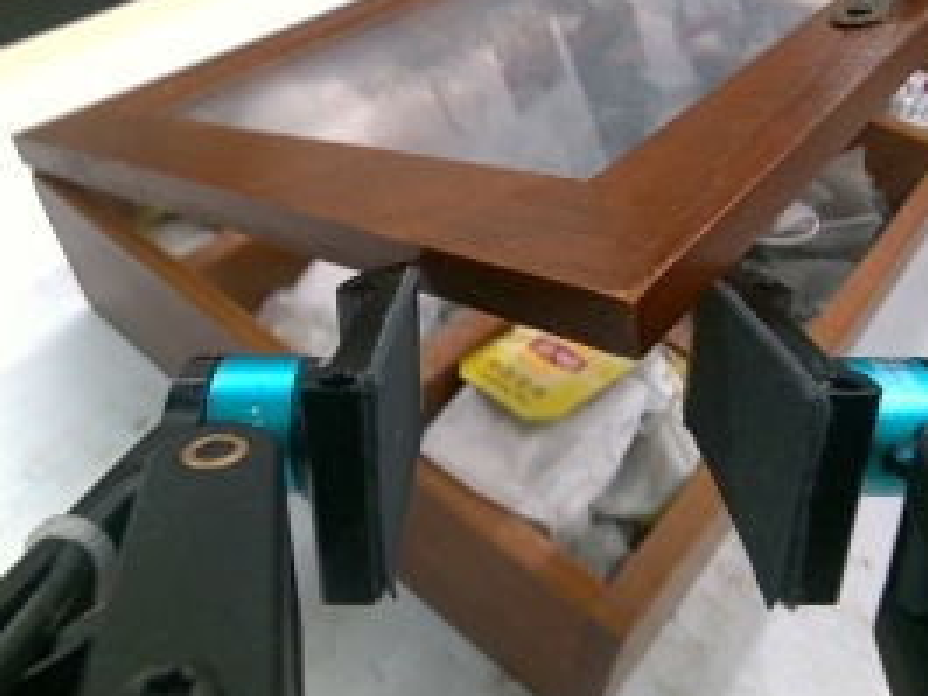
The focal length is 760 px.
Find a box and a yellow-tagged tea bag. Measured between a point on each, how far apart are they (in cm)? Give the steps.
Box: at (520, 596), depth ≈ 13.6 cm
Yellow-tagged tea bag: at (544, 375), depth ≈ 15.6 cm
Difference across the image ≈ 3.9 cm
Depth difference = 15.6 − 13.6 = 2.0 cm
Distance = √(difference across the image² + depth difference²) = √(3.9² + 2.0²) = 4.4 cm
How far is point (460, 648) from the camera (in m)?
0.169
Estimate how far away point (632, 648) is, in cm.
13.7
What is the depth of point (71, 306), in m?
0.242
